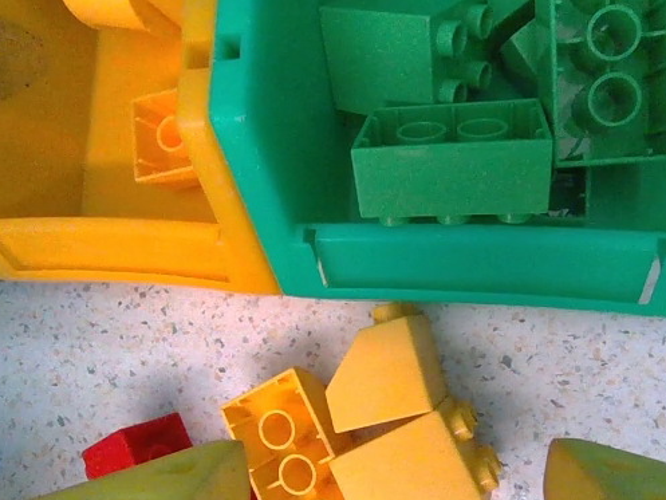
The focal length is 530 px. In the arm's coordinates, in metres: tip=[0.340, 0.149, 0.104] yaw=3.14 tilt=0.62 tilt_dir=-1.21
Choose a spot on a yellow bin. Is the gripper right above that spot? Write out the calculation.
Yellow bin: pixel (54, 205)
Going straight down, the gripper lands at: (448, 413)
Error right in the picture ≈ -0.158 m
Error up in the picture ≈ 0.076 m
Picture right, in the arm's axes = (cos(yaw), sin(yaw)) = (cos(3.14), sin(3.14)) = (-1.000, 0.002)
Picture up, in the arm's axes = (-sin(yaw), cos(yaw)) = (-0.002, -1.000)
Move = error right × picture right + error up × picture up = -0.158 × (-1.000, 0.002) + 0.076 × (-0.002, -1.000) = (0.158, -0.076) m
New position = tip + move = (0.340, 0.149) + (0.158, -0.076) = (0.498, 0.073) m
Distance to move = √(0.158² + (-0.076)²) = 0.175 m
Lined up (within 0.02 m)? 0.175 ≥ 0.02, so no
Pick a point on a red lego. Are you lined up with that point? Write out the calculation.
Red lego: pixel (137, 444)
Going straight down, the gripper lands at: (448, 413)
Error right in the picture ≈ -0.109 m
Error up in the picture ≈ -0.014 m
Picture right, in the arm's axes = (cos(yaw), sin(yaw)) = (cos(3.14), sin(3.14)) = (-1.000, 0.002)
Picture up, in the arm's axes = (-sin(yaw), cos(yaw)) = (-0.002, -1.000)
Move = error right × picture right + error up × picture up = -0.109 × (-1.000, 0.002) + (-0.014) × (-0.002, -1.000) = (0.109, 0.014) m
New position = tip + move = (0.340, 0.149) + (0.109, 0.014) = (0.449, 0.163) m
Distance to move = √(0.109² + 0.014²) = 0.110 m
Lined up (within 0.02 m)? 0.110 ≥ 0.02, so no
